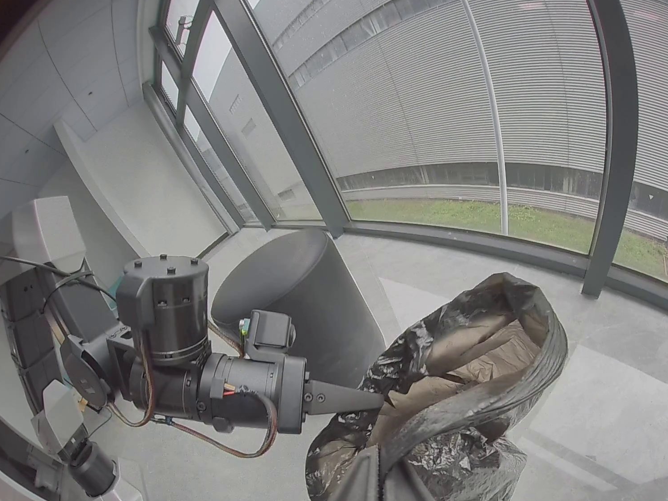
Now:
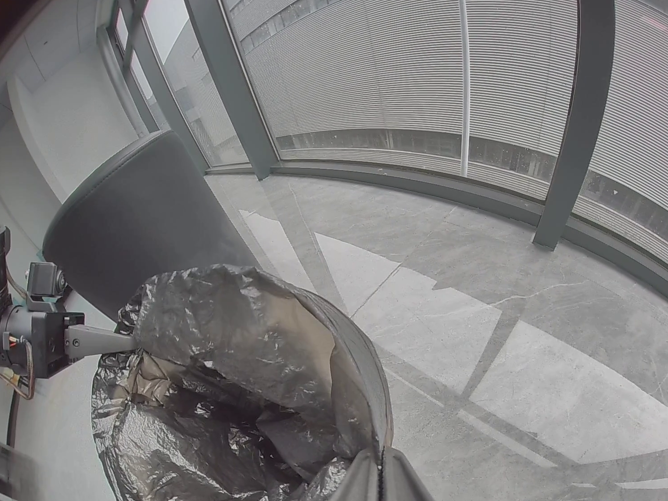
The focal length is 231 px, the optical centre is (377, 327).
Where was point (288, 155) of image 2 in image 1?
[355, 213]
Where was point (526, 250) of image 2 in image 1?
[577, 300]
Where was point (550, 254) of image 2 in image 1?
[595, 301]
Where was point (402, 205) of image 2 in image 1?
[473, 267]
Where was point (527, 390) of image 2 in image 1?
[583, 410]
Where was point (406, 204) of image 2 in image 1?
[476, 266]
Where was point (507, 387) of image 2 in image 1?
[569, 409]
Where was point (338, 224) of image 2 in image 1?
[425, 287]
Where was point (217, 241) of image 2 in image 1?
[364, 317]
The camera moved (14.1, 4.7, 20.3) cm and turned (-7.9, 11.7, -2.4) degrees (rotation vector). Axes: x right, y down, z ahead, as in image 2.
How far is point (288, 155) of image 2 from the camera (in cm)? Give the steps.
In image 1: (355, 213)
Lens distortion: too large to triangulate
Depth ≈ 109.4 cm
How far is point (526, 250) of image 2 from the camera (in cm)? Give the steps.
In image 1: (577, 300)
Lens distortion: too large to triangulate
Depth ≈ 53.8 cm
